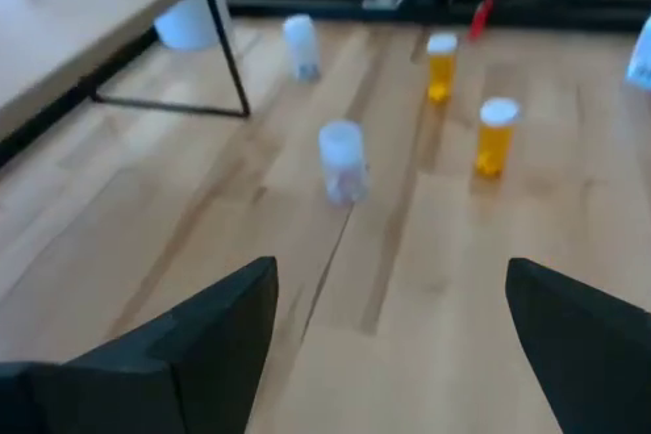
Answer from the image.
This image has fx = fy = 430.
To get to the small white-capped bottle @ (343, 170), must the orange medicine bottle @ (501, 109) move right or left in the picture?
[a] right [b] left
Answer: b
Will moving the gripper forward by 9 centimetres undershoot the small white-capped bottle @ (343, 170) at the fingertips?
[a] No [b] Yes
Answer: b
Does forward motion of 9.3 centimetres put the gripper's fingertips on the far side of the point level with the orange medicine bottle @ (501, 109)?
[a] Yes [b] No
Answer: b
